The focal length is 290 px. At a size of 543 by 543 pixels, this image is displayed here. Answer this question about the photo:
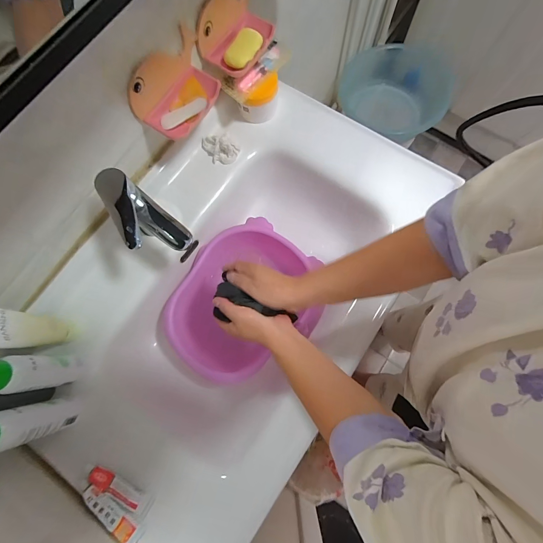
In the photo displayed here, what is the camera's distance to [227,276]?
0.43 meters

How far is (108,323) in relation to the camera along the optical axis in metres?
0.53

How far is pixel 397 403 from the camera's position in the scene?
1.648 feet

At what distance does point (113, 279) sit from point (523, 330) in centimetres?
54.3

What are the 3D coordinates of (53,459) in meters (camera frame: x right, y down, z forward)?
(-0.322, 0.278, 0.433)

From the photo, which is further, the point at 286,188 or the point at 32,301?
the point at 286,188

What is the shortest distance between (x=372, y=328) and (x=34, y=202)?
0.52 meters

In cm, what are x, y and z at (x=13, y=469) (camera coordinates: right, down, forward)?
(-34.8, 26.7, 39.5)

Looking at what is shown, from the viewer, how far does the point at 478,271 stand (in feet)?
0.93

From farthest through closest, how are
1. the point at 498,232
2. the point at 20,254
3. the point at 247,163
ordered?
the point at 247,163, the point at 20,254, the point at 498,232

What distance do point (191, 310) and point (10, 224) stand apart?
291mm

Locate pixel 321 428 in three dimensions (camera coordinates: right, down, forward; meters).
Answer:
(0.056, 0.176, 0.330)

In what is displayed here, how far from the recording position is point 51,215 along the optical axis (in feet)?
1.39

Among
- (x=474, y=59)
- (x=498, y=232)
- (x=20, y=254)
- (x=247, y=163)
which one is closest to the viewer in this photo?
(x=498, y=232)

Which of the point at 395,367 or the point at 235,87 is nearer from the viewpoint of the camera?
the point at 235,87

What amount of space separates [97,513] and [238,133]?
2.179ft

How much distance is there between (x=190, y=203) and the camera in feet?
1.90

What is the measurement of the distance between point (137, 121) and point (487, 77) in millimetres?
1162

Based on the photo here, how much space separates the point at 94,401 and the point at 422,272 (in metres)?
0.53

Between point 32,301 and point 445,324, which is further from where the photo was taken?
point 32,301

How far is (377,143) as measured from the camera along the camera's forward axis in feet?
1.84

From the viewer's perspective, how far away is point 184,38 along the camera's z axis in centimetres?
45.9

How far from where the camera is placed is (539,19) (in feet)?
2.74
